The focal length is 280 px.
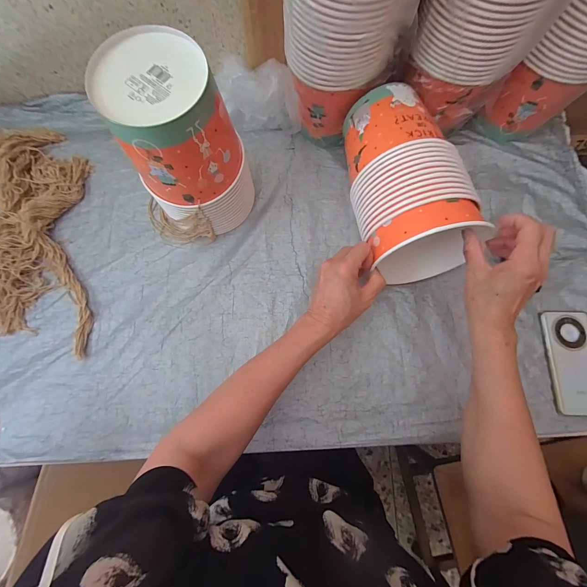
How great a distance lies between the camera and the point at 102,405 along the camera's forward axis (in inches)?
17.68

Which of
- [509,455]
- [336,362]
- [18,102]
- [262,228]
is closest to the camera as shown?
[509,455]

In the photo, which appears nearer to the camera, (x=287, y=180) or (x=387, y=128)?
(x=387, y=128)

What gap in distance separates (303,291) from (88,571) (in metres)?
0.389

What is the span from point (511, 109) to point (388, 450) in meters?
1.009

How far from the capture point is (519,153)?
543mm

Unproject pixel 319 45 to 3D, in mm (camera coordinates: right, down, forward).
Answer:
(33, -317, 361)

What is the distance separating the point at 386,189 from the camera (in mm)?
385

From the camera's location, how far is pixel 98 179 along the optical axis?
0.548 metres

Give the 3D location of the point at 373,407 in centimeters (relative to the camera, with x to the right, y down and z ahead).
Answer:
(12.7, 18.2, 45.0)

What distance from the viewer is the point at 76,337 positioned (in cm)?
46.7

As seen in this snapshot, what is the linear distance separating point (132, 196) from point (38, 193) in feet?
0.543

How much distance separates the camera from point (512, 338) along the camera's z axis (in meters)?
0.336

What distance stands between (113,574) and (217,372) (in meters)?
0.282

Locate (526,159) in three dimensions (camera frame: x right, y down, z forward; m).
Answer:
(0.440, -0.253, 0.534)

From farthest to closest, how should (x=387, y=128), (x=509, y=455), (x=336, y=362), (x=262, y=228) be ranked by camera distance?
(x=262, y=228)
(x=336, y=362)
(x=387, y=128)
(x=509, y=455)

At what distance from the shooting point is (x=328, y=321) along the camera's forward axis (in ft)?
1.190

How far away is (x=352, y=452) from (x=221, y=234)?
45.3 centimetres

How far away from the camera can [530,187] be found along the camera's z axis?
20.61 inches

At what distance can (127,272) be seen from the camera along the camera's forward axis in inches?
19.71

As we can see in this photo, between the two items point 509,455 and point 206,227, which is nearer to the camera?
point 509,455

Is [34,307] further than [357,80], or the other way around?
[34,307]

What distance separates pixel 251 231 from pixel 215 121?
0.199 m
